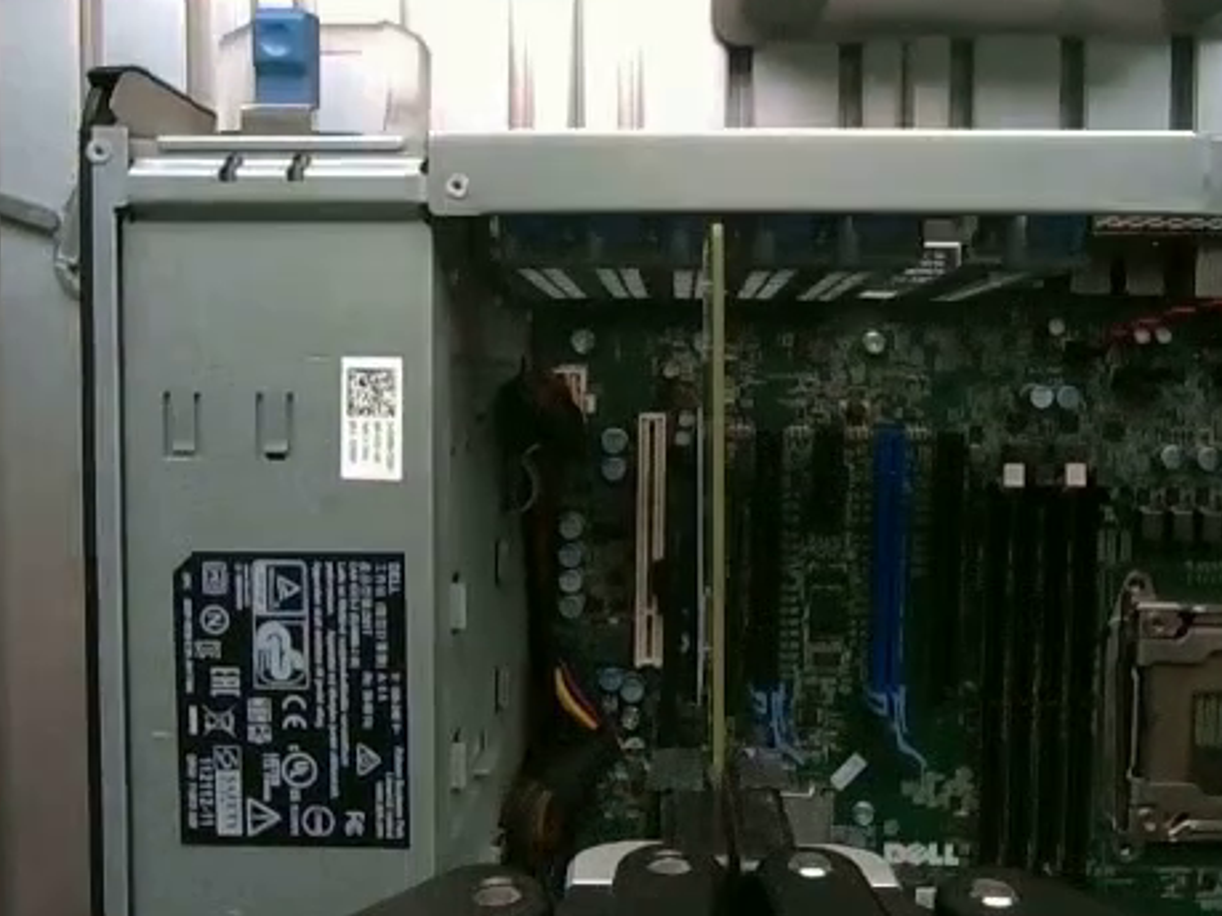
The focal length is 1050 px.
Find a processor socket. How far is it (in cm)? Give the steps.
Pixel: (1212, 706)
Edges: (1215, 605), (1215, 842)
Size in pixels = 842 - 605 = 237 px
True size ≈ 8.3 cm
Depth = focal length × true size / size in pixels = 1050 × 8.3 / 237 = 36.8 cm
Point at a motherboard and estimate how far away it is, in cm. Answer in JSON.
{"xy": [1100, 576], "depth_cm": 36.3}
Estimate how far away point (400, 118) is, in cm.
24.6
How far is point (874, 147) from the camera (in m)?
0.210
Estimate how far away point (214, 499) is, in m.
0.221
